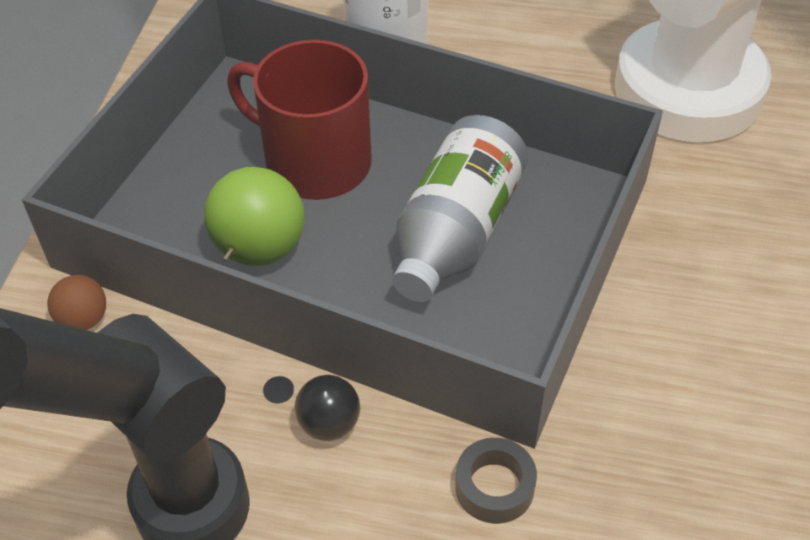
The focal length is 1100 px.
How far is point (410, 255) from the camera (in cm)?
75.6
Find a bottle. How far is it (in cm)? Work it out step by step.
Pixel: (457, 204)
Opposite edges: (415, 189), (493, 230)
Apparent size = sqrt((493 - 415)**2 + (230 - 189)**2) = 88 px
True size ~ 6.2 cm
Depth = focal length * true size / apparent size = 1100 * 6.2 / 88 = 77.5 cm
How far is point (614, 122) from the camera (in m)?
0.824
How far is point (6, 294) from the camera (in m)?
0.797
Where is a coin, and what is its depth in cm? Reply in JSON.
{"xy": [278, 390], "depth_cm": 74.1}
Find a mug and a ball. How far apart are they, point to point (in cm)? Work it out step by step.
Mug: pixel (311, 140), depth ~ 79.7 cm
Ball: pixel (327, 407), depth ~ 68.8 cm
Offset in the image plane ~ 18.2 cm
Depth offset = 79.7 - 68.8 = 10.9 cm
Total distance = sqrt(offset in the image plane**2 + depth offset**2) = sqrt(18.2**2 + 10.9**2) = 21.2 cm
